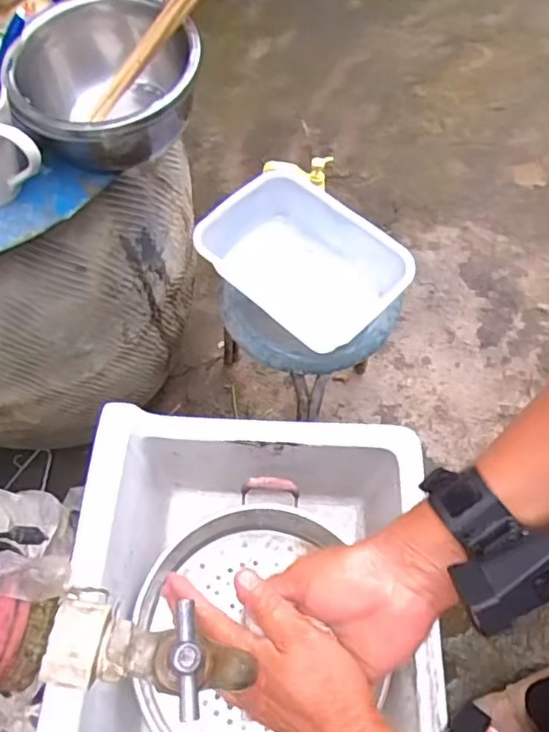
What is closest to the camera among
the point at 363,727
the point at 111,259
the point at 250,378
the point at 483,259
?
the point at 363,727

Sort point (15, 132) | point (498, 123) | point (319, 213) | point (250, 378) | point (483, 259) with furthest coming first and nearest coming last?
point (498, 123) > point (483, 259) > point (250, 378) > point (319, 213) > point (15, 132)

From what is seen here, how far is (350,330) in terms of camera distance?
35.33 inches

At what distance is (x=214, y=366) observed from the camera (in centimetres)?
129.2

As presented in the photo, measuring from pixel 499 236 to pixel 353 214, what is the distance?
0.76 metres

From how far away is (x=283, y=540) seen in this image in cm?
82.5

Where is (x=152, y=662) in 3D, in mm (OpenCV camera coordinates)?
(-60, 146, 283)

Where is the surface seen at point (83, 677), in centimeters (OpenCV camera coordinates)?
(-9.3, 15.2, 28.1)

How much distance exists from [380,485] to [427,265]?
2.328 feet

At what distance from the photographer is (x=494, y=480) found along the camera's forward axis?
0.35 m

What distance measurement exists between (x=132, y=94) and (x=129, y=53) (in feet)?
0.16

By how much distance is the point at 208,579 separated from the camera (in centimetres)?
80.1

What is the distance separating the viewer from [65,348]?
0.76 metres

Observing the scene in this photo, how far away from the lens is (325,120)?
155.8 cm

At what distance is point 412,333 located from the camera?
4.312 feet

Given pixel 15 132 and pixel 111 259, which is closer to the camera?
pixel 15 132

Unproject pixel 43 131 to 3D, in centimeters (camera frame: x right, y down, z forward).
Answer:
(-22.0, -22.3, 54.8)

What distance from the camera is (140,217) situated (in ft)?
2.45

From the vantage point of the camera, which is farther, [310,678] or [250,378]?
[250,378]

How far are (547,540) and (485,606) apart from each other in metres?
0.05

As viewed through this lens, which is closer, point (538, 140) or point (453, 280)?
point (453, 280)

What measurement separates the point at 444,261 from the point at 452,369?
289 millimetres

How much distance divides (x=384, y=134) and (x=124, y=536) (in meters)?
1.29
